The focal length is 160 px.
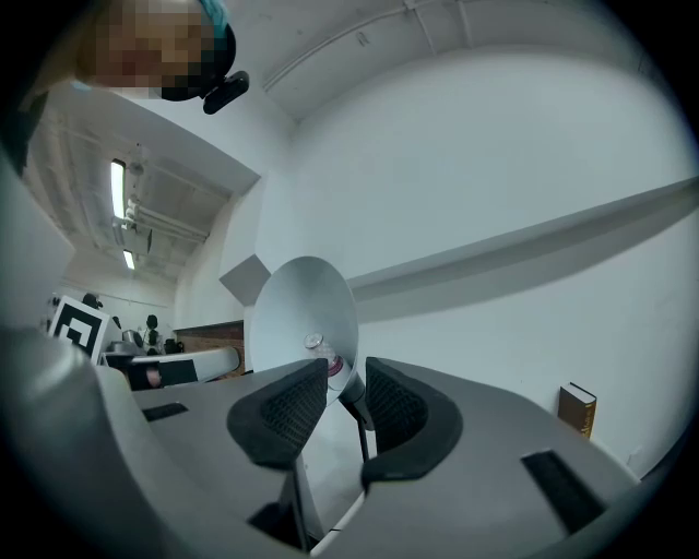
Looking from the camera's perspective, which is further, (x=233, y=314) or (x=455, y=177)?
(x=233, y=314)

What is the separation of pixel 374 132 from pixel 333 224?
530 mm

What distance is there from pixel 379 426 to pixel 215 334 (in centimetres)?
219.2

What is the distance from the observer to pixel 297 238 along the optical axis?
0.734m

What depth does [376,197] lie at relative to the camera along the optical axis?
55.8 centimetres

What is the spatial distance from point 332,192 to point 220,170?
2.157 ft

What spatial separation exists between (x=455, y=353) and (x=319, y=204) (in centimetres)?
79.6

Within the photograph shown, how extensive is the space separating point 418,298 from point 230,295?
51.46 inches

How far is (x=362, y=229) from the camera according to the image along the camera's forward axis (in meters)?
0.559

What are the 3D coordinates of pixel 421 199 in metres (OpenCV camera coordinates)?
(0.227, -0.247, 0.469)

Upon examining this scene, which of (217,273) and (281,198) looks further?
(217,273)

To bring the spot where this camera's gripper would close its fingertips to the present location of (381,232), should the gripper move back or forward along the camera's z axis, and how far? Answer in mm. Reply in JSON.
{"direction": "forward", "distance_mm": 411}

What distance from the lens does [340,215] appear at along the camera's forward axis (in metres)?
0.628

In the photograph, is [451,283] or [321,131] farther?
[321,131]

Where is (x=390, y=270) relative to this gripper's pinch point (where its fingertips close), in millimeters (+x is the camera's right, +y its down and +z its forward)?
(139, -76, 409)

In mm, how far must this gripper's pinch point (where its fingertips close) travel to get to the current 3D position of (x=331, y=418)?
756

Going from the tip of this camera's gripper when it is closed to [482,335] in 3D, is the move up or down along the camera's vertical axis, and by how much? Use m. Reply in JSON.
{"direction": "down", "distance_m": 0.134}

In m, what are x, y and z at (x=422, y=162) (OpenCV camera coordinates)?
(0.261, -0.412, 0.491)

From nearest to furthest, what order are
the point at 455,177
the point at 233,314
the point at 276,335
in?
1. the point at 276,335
2. the point at 455,177
3. the point at 233,314

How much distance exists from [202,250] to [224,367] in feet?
10.266

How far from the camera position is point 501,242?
391 millimetres

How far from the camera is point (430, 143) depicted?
0.486m

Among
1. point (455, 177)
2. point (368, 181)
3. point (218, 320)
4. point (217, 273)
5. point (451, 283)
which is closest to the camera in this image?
point (455, 177)

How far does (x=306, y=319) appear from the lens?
0.182 meters

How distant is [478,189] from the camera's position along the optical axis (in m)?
0.378

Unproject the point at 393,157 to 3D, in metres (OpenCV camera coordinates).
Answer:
(0.176, -0.473, 0.557)

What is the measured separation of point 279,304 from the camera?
181 mm
